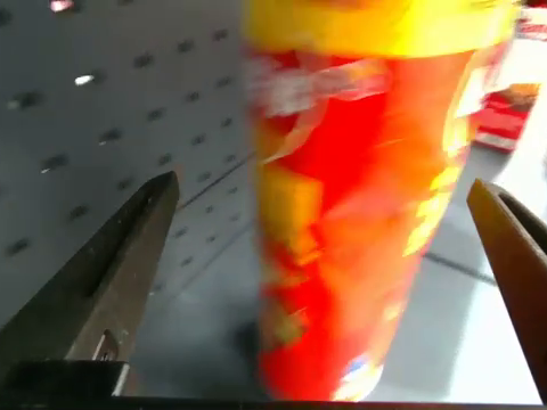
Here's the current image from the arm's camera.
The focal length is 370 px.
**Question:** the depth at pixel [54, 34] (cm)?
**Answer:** 13.0

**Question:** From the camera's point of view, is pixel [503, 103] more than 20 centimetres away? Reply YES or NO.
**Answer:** YES

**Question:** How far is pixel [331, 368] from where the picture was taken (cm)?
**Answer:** 14.2

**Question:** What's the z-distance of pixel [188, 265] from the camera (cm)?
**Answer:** 23.9

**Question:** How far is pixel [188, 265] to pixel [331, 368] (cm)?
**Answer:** 12.6

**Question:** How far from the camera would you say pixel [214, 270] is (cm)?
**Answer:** 25.0

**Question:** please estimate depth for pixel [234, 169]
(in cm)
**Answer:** 25.4

